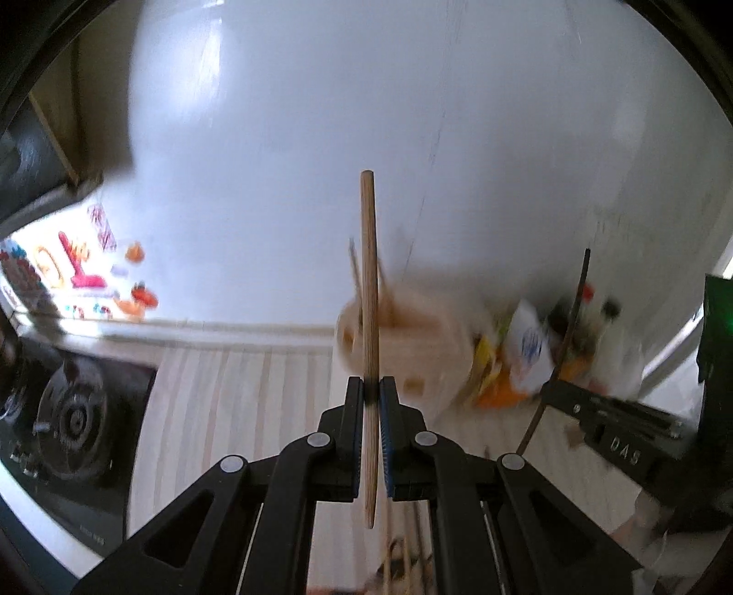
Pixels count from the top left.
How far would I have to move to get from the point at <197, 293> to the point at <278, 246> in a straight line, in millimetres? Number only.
171
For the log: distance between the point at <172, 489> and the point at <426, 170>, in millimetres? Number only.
552
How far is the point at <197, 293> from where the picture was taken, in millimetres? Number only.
383
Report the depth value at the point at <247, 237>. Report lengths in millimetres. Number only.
322
